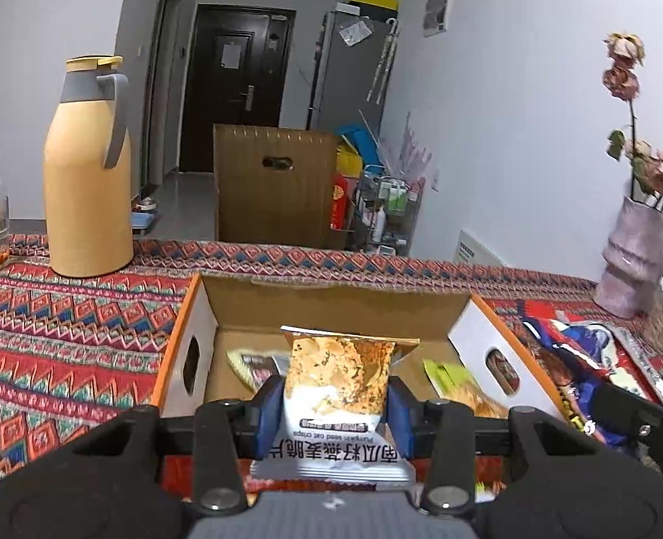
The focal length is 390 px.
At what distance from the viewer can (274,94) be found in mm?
4368

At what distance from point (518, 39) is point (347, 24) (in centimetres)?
179.0

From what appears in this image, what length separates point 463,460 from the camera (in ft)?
0.231

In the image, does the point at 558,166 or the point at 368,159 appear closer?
the point at 558,166

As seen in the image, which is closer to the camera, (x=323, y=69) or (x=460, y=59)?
(x=460, y=59)

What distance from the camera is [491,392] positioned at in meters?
0.374

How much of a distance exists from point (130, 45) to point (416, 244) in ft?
8.165

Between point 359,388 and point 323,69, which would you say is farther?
point 323,69

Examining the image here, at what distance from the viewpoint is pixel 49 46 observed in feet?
6.033

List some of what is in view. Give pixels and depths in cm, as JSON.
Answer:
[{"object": "open cardboard box", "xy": [511, 358], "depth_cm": 36.3}, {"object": "oat crisp packet", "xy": [338, 404], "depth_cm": 13.0}]

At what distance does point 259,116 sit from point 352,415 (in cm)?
482.2

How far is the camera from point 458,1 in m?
1.672

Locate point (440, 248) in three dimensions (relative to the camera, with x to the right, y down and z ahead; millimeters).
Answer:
(532, -105, 1856)

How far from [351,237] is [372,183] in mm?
327

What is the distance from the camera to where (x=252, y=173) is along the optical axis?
3.673 ft

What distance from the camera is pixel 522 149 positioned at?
1.245 meters

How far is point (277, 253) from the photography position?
650 millimetres

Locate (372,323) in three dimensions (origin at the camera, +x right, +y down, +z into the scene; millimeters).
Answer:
(48, 63, 455)
